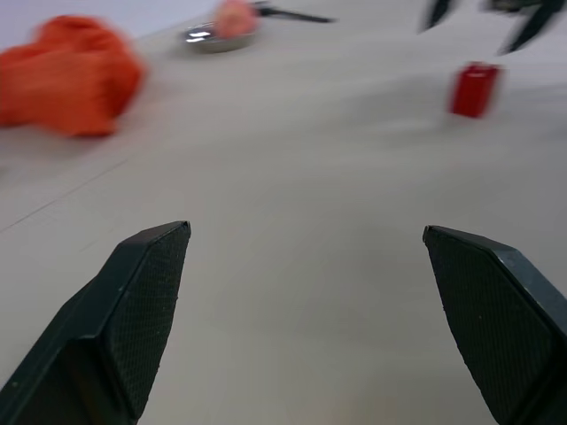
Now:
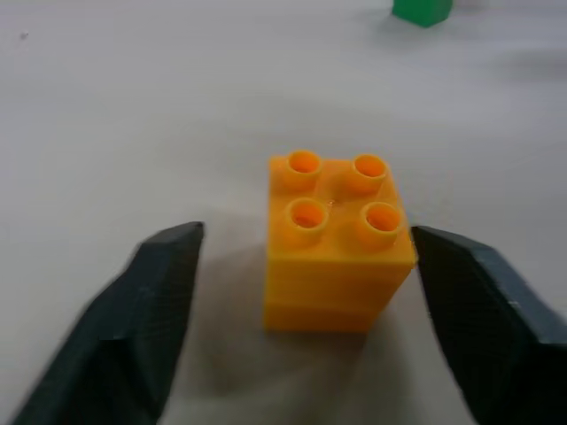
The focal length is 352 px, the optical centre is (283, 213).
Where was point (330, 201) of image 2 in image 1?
out of view
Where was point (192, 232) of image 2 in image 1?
on the gripper
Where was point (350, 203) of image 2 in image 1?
out of view
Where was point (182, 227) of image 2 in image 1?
on the gripper
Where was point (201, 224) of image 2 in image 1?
on the gripper
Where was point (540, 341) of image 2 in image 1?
on the gripper
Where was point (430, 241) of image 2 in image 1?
on the gripper
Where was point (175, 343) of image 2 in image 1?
on the gripper
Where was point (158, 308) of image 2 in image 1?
on the gripper
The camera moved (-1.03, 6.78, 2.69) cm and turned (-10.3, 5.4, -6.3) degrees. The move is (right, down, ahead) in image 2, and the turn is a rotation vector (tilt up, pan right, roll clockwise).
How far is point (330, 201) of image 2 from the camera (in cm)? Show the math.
Same point in image 1: out of view, so can't triangulate
Depth ≈ 8.6 cm
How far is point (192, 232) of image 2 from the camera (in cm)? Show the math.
Same point in image 1: it moves with the camera, so can't triangulate
Depth ≈ 9.1 cm
